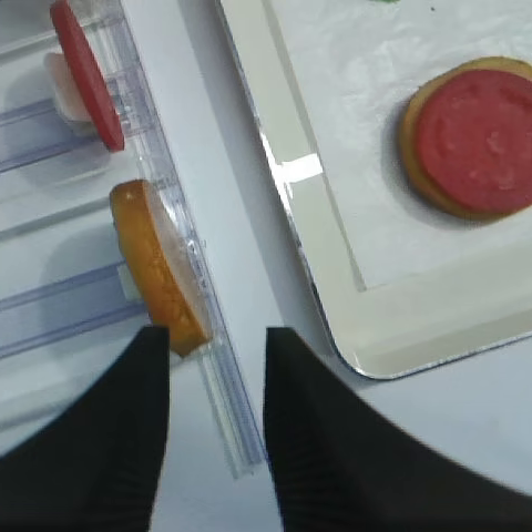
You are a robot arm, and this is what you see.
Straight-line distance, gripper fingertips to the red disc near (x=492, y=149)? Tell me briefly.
The gap from the gripper tips to the red disc near (x=492, y=149) is around 256 millimeters.
